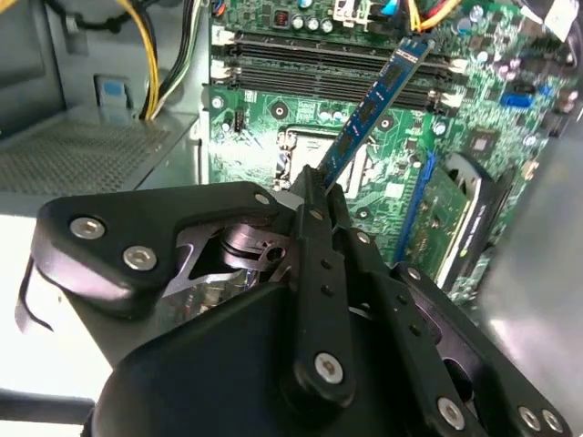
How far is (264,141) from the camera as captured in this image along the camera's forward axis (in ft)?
0.861

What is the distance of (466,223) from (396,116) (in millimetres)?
88

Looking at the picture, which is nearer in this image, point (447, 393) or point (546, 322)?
point (447, 393)

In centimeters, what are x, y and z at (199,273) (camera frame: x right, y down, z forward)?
(-2.6, 1.6, 10.3)

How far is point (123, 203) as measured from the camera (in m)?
0.082

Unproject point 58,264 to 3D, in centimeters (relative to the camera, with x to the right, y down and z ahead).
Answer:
(-4.3, 0.9, 6.7)

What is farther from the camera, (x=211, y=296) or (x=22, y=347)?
(x=211, y=296)

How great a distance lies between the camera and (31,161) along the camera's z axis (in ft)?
0.571

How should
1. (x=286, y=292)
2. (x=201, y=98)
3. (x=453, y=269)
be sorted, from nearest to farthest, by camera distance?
(x=286, y=292), (x=453, y=269), (x=201, y=98)

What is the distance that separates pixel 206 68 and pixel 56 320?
8.40 inches

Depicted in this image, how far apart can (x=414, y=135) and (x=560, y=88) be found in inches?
3.76

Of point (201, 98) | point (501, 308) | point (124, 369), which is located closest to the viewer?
point (124, 369)

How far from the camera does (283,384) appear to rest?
63 millimetres

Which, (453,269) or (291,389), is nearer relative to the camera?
(291,389)

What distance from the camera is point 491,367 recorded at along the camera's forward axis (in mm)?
89

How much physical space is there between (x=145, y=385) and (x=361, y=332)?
5.1 cm

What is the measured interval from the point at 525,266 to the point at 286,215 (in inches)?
9.37

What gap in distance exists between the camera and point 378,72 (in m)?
0.233

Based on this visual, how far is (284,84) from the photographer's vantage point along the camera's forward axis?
23.8 cm

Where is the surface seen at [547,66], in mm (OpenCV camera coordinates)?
(146, -85, 202)

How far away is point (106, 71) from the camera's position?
0.250 metres

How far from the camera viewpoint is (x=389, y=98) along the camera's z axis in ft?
0.463
